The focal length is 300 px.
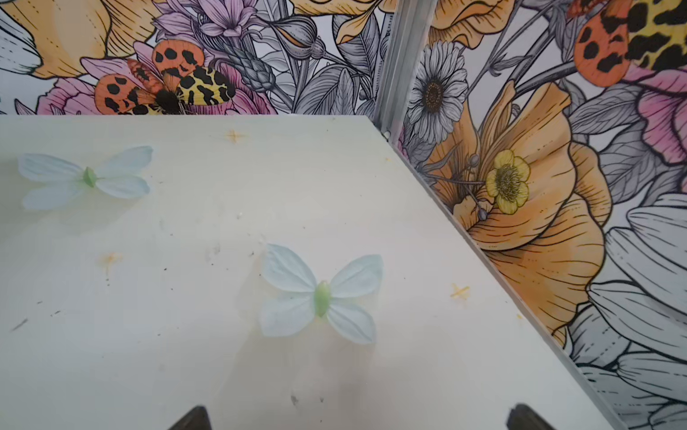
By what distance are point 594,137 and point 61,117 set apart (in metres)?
0.53

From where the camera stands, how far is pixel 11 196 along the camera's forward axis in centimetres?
26.6

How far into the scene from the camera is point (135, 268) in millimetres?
232

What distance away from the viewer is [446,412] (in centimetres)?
18.7

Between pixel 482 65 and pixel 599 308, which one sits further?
pixel 482 65

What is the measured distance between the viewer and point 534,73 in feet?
0.99

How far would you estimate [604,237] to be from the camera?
0.829 ft

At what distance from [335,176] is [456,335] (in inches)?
8.22

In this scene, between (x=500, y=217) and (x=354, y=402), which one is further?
(x=500, y=217)

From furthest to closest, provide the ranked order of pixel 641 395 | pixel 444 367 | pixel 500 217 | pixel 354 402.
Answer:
pixel 500 217
pixel 641 395
pixel 444 367
pixel 354 402

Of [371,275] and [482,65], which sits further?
[482,65]

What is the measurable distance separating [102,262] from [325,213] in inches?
7.23

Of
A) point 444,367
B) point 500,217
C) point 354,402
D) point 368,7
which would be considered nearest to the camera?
point 354,402

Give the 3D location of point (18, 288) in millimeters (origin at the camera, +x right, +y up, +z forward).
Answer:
(-218, -47, 209)

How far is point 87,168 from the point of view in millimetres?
304

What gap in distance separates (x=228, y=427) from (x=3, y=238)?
0.22 m

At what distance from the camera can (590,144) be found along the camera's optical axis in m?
0.26

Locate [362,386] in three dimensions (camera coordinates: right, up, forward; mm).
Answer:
(13, -108, 191)

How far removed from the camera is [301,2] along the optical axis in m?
0.40

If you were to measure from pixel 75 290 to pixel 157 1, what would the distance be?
290 mm

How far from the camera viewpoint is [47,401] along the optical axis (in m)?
0.17

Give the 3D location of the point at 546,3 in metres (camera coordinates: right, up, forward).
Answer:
(0.187, 0.179, 0.285)

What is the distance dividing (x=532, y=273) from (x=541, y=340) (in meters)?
0.10
